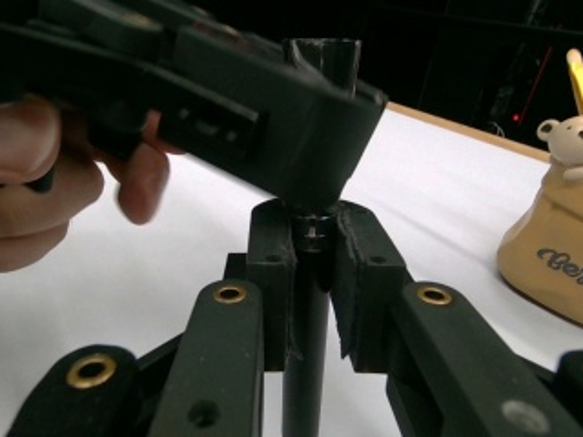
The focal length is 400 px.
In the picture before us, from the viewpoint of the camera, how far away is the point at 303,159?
0.252ft

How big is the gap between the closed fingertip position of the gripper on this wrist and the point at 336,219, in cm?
2.4

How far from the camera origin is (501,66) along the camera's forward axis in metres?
1.73

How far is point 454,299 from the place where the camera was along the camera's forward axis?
0.07 m

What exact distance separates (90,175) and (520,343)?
0.693ft

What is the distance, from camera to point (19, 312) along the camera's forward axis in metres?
0.20

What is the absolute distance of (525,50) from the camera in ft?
5.71

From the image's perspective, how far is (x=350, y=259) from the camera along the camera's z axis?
0.256 feet

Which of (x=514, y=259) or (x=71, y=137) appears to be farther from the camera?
(x=514, y=259)

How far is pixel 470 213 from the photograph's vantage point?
1.028ft

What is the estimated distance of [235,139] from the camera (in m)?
0.08

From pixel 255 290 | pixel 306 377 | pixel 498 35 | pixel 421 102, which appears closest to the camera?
pixel 255 290

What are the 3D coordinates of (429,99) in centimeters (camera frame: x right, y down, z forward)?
(48.1, -41.9, 140.7)

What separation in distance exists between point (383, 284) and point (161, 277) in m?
0.18

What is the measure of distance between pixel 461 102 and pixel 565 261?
58.71 inches

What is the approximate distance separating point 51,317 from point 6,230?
9.2 cm

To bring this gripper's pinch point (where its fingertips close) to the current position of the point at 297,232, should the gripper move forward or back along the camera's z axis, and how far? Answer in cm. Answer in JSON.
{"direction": "back", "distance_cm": 2.4}

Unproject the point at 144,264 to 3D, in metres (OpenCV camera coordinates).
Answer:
(-0.088, 0.028, 0.234)

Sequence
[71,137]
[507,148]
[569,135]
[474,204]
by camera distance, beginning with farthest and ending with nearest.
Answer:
[507,148] > [474,204] > [569,135] > [71,137]

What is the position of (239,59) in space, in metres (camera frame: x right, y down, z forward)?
(-0.010, -0.030, 0.074)

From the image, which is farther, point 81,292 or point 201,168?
point 201,168

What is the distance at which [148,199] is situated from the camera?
0.390 feet

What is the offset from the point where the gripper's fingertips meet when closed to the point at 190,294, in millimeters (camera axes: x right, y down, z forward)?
(-60, 35, 103)

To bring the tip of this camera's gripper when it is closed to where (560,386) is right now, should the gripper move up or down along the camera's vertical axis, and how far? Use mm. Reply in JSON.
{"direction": "down", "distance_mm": 18}

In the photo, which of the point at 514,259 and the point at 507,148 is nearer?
the point at 514,259

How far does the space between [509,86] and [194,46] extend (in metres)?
2.07

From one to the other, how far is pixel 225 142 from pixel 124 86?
21 mm
